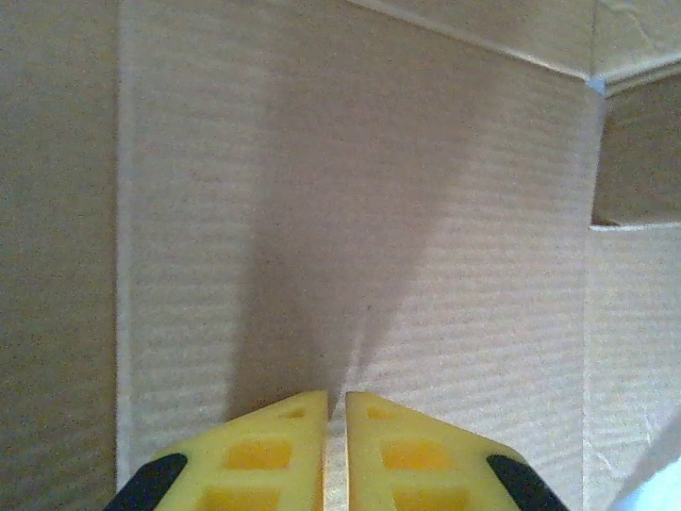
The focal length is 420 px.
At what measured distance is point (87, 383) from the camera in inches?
3.05

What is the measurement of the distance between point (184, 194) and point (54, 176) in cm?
2.3

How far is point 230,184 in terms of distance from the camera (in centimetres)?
9.0

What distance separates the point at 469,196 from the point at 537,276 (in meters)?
0.04

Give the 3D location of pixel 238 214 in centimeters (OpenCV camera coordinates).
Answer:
(-2.0, -1.0, 9.1)

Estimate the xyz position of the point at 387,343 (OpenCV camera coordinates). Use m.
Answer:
(0.014, 0.021, 0.107)

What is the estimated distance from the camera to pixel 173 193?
0.278ft

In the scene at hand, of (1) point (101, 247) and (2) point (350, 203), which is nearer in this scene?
(1) point (101, 247)

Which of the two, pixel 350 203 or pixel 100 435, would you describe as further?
pixel 350 203

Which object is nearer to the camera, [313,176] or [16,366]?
[16,366]

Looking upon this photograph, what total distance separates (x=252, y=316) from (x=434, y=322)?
0.05m

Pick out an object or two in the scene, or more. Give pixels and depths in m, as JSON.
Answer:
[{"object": "paper box", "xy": [374, 213], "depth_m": 0.105}]

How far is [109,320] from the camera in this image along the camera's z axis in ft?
0.26

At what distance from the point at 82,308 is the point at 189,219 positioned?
0.085ft

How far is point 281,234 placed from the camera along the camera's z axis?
0.311 feet

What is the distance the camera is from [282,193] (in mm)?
95

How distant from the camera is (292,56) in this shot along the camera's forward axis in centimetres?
9.5

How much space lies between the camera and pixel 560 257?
0.13 m
